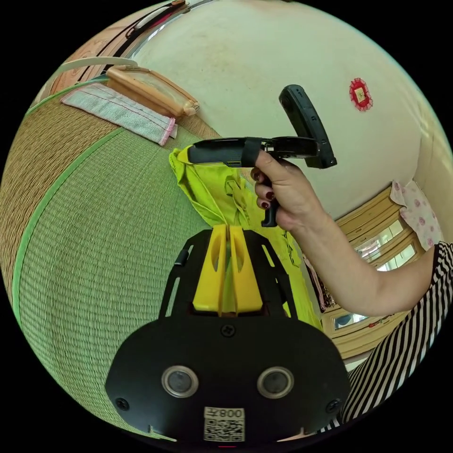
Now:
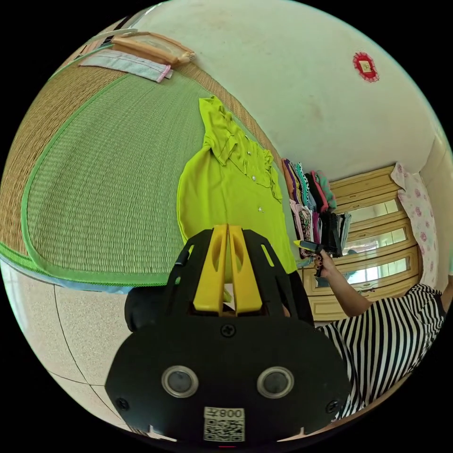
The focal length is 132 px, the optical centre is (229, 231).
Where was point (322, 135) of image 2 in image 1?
[325, 179]
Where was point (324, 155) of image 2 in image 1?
[328, 197]
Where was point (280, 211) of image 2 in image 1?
[301, 277]
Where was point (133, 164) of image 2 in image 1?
hidden
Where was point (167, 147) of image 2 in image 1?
hidden
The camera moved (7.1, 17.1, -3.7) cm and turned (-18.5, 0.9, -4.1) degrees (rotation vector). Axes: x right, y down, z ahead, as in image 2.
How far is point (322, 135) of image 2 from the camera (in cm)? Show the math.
Same point in image 1: (325, 179)
Lens distortion: too large to triangulate
Estimated depth ≈ 82.8 cm
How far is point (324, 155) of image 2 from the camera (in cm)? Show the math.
Same point in image 1: (328, 197)
Lens distortion: too large to triangulate
Estimated depth ≈ 106.8 cm
